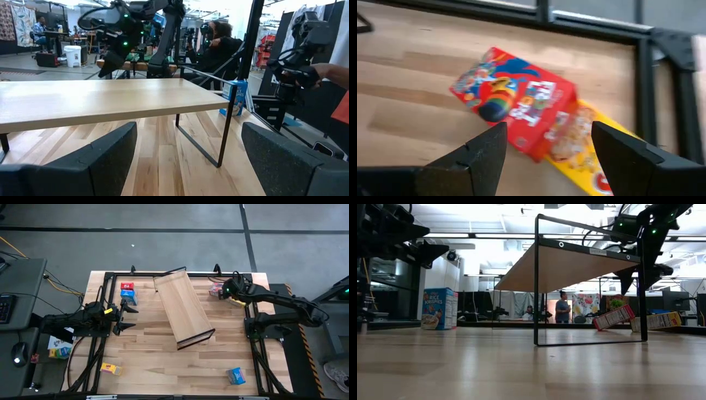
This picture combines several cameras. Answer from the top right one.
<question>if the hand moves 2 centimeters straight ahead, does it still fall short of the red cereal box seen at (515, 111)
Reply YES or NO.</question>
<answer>YES.</answer>
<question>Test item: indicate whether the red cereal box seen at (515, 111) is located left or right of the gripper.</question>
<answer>Left.</answer>
